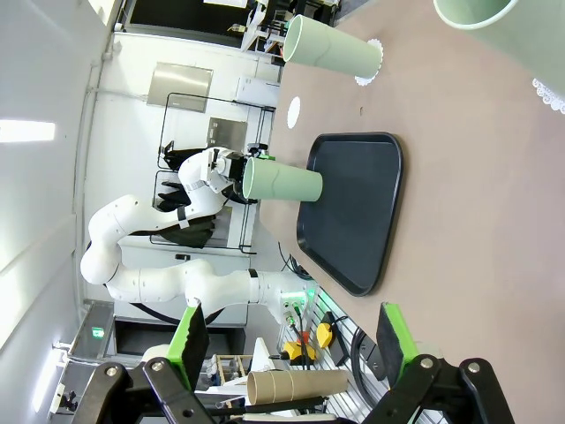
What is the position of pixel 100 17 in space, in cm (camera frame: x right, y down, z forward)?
(-234.4, -265.6, 299.0)

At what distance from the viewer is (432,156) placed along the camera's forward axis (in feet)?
1.25

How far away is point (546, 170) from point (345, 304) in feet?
1.32

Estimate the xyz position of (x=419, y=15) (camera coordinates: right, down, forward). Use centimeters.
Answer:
(21.2, -32.7, 39.3)

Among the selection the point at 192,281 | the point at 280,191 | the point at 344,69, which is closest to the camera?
the point at 344,69

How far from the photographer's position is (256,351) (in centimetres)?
131.6

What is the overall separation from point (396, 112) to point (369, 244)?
0.21m

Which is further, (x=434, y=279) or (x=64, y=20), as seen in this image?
(x=64, y=20)

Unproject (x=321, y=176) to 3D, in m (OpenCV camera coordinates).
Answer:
(0.082, -0.106, 0.686)

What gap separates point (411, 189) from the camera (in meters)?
0.42

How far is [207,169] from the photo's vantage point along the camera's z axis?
78.5cm

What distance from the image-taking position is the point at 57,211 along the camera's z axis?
10.396 ft

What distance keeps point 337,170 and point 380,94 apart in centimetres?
17.7

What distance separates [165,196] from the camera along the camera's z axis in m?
3.91

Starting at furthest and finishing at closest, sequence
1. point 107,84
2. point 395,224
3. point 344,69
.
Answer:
point 107,84
point 344,69
point 395,224

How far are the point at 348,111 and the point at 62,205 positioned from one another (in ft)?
12.92

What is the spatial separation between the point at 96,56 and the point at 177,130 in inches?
62.96

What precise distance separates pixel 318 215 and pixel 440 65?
0.41 m

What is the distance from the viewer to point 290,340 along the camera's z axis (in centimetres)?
102.6

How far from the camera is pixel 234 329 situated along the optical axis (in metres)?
5.00

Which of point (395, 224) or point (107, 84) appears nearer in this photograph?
point (395, 224)

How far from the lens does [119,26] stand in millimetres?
3444

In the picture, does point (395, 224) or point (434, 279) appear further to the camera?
point (395, 224)
